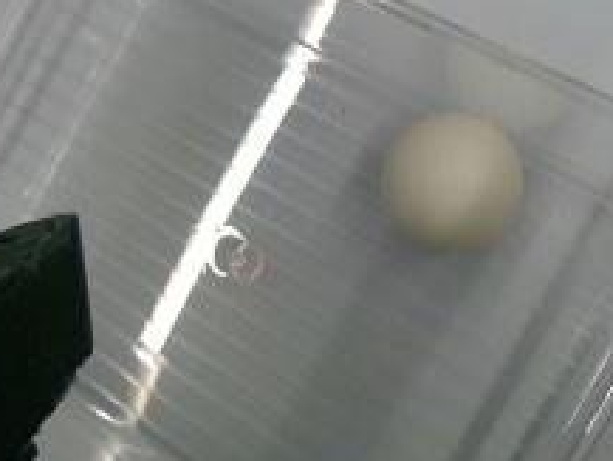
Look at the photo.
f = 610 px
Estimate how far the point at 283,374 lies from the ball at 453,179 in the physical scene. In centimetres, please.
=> Estimated: 9.1 centimetres.
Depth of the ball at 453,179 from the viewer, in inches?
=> Around 6.8 inches.
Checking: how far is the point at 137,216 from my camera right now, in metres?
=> 0.227 metres, roughly.
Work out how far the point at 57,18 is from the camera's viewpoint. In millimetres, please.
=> Roughly 236 millimetres.
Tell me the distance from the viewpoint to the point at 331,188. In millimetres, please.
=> Approximately 210 millimetres.
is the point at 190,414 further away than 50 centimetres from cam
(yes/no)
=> no
